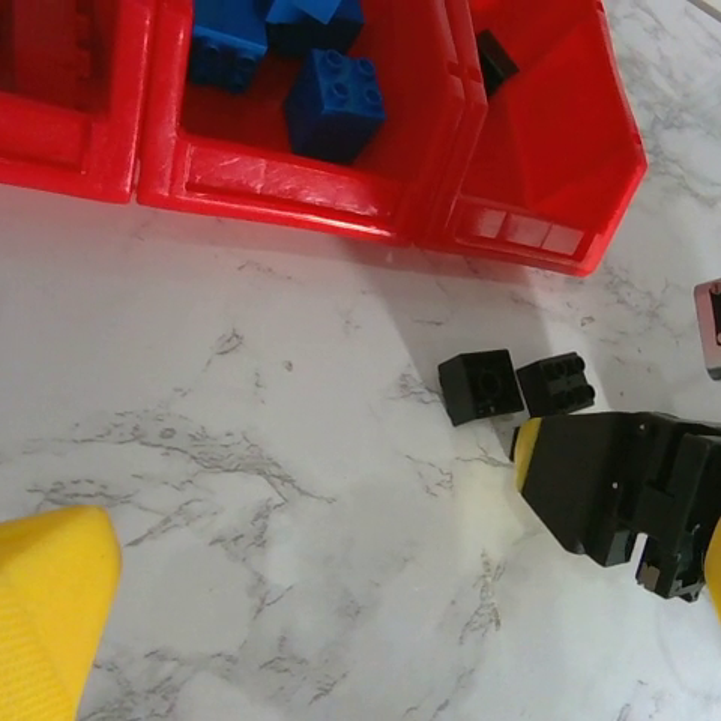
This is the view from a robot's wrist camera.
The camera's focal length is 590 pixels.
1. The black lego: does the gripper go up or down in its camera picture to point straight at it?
up
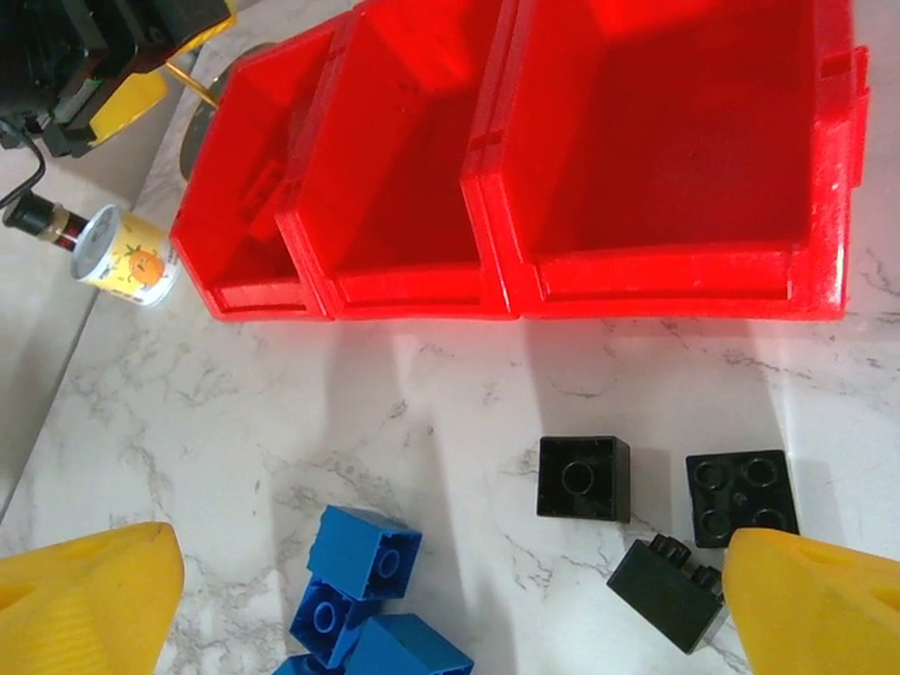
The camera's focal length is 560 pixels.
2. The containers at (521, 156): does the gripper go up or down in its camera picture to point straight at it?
up
